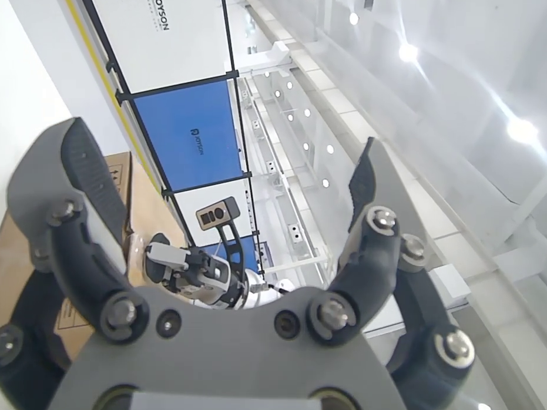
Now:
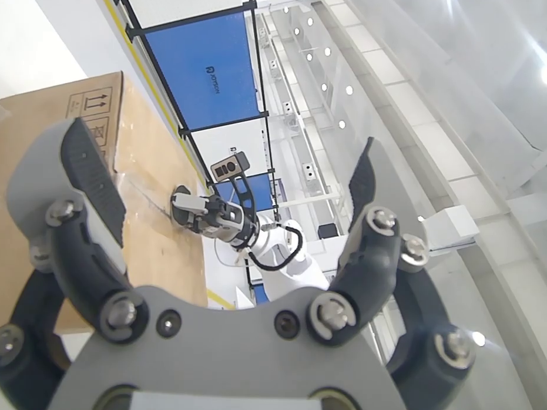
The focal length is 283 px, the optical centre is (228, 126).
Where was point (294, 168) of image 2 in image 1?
[279, 230]
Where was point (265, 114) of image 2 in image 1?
[248, 175]
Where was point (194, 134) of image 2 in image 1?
[177, 196]
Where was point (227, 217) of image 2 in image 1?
[211, 274]
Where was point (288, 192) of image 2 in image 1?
[275, 256]
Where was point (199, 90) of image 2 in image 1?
[184, 150]
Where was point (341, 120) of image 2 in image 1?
[324, 179]
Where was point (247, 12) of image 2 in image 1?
[230, 79]
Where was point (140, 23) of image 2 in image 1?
[129, 89]
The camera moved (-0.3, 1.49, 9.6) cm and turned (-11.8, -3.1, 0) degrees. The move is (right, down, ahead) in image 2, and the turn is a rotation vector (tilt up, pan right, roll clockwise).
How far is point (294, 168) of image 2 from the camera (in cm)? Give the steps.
Match in image 1: (279, 230)
Lens distortion: small
Without the rotation = (279, 230) rotated by (11.8, 3.1, 0) degrees = (292, 168)
Parallax in x = 292 - 294 = -2 px, too small to triangulate
Depth ≈ 760.7 cm
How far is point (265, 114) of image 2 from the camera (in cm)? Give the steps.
Match in image 1: (248, 175)
Lens distortion: small
Without the rotation = (248, 175) rotated by (11.8, 3.1, 0) degrees = (263, 116)
Parallax in x = 263 - 265 = -2 px, too small to triangulate
Depth ≈ 357.4 cm
